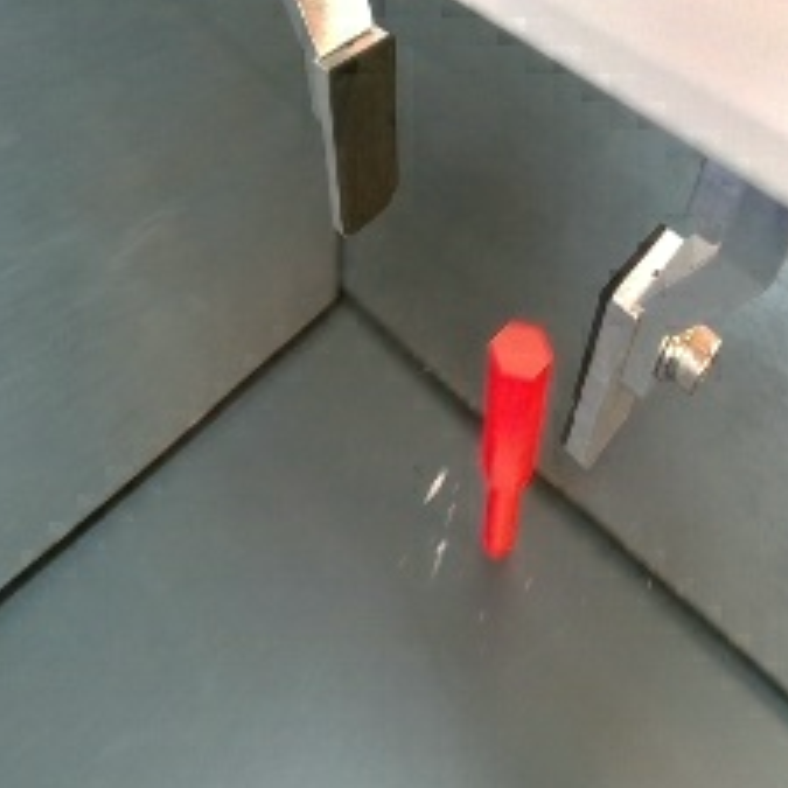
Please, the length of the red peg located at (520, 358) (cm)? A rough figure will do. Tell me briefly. Maybe 10 centimeters.
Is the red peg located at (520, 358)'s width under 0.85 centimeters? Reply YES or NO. NO
